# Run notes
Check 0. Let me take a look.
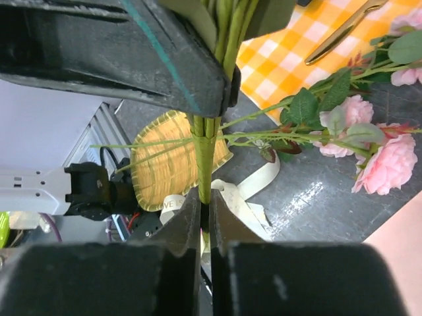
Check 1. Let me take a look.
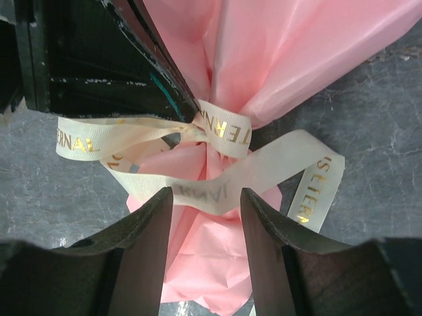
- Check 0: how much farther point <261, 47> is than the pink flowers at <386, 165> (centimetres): 18
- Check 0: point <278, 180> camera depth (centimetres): 36
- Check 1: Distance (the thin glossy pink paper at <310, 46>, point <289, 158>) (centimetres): 7
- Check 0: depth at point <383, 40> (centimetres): 27
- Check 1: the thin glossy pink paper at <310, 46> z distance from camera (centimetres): 13
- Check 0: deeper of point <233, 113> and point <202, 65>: point <233, 113>
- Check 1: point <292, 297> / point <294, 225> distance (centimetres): 3
